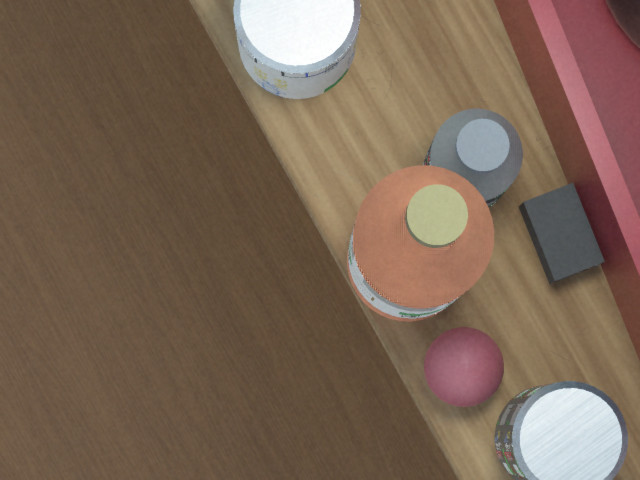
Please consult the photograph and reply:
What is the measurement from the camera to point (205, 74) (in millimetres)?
2159

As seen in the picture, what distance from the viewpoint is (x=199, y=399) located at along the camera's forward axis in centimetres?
213.2

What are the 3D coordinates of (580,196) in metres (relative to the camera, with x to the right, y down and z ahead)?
(0.160, -0.027, 1.366)

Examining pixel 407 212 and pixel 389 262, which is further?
pixel 389 262

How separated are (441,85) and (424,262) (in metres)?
0.27

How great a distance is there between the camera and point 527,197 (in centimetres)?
139.4

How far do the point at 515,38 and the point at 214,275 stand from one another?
812 millimetres

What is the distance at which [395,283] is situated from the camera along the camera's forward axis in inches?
46.76

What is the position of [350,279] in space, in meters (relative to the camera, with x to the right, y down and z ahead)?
(0.019, 0.025, 1.383)

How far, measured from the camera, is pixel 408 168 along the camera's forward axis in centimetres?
120.5

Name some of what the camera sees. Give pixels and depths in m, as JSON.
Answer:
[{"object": "bottle", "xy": [419, 242], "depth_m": 1.102}, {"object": "block", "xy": [561, 233], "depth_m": 1.361}]

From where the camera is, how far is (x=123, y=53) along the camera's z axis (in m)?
2.16

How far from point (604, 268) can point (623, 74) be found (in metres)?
0.12

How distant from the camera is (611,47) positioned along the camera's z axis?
139.9 cm

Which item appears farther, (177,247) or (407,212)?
(177,247)

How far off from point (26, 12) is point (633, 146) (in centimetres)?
92.2

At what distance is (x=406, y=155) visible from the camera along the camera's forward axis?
1.40 meters

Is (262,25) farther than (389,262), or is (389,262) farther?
(262,25)
